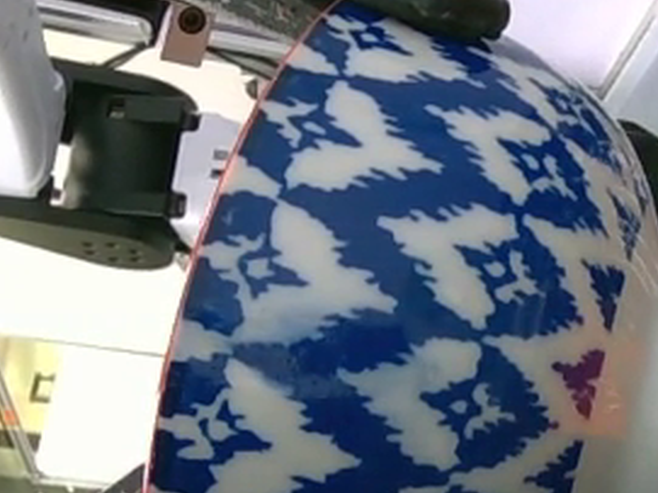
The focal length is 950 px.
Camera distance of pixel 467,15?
0.122 m

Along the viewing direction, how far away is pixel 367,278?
0.100 m

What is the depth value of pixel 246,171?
0.105 m

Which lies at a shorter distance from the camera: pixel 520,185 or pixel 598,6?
pixel 520,185

